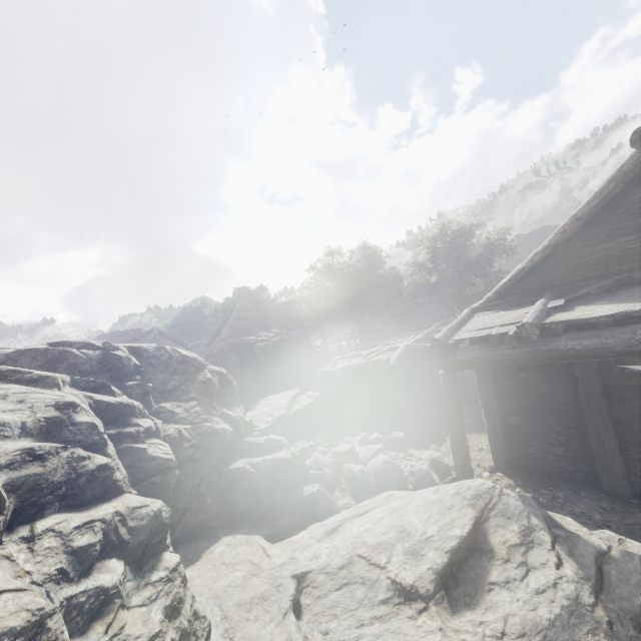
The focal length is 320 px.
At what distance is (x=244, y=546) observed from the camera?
19.2 feet

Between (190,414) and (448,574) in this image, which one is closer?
(448,574)

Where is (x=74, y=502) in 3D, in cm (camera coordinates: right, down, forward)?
(-206, 153, 269)

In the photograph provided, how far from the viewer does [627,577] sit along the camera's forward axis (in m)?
4.63

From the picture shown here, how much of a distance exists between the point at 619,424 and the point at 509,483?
3042mm

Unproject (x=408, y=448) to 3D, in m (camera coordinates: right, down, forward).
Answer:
(3.33, 4.85, 12.16)

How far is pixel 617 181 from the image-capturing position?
6.75 m

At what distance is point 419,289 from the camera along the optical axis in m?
29.0

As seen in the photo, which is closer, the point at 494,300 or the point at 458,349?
the point at 458,349

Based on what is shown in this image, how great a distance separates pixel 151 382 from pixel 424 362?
13475mm

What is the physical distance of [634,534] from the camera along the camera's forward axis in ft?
21.1

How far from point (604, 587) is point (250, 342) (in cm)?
2037

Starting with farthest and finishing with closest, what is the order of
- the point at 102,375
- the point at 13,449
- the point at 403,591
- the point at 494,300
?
the point at 494,300 > the point at 102,375 > the point at 403,591 > the point at 13,449

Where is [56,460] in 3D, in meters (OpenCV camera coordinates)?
(-2.08, 1.10, 2.53)

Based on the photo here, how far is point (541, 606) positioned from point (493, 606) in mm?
610

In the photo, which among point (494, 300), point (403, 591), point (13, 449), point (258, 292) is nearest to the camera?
point (13, 449)

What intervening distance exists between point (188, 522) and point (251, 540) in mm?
1241

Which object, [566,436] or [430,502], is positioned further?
[566,436]

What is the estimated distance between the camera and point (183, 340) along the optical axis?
4919cm

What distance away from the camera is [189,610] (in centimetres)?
284

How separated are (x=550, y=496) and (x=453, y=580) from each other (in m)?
4.89

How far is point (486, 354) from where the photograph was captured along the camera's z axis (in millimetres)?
7559

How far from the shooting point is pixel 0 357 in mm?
5027
